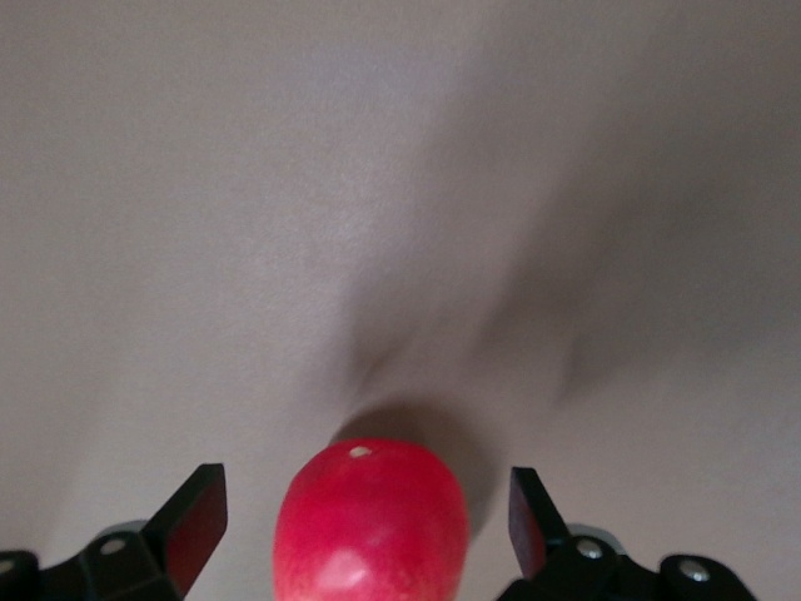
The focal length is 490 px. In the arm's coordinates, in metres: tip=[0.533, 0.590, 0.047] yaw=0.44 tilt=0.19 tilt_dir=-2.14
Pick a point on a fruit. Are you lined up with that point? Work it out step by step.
Fruit: pixel (372, 520)
Spot straight below the gripper: (376, 467)
Error right in the picture ~ 0.001 m
Error up in the picture ~ -0.012 m
Picture right, in the arm's axes = (cos(yaw), sin(yaw)) = (cos(0.44), sin(0.44)) = (0.905, 0.426)
Picture up, in the arm's axes = (-sin(yaw), cos(yaw)) = (-0.426, 0.905)
Move = error right * picture right + error up * picture up = 0.001 * (0.905, 0.426) + (-0.012) * (-0.426, 0.905) = (0.006, -0.010) m
New position = tip + move = (0.533, 0.590) + (0.006, -0.010) = (0.539, 0.580) m
Length of the move = sqrt(0.006**2 + (-0.010)**2) = 0.012 m
Lined up (within 0.02 m)? 0.012 < 0.02, so yes
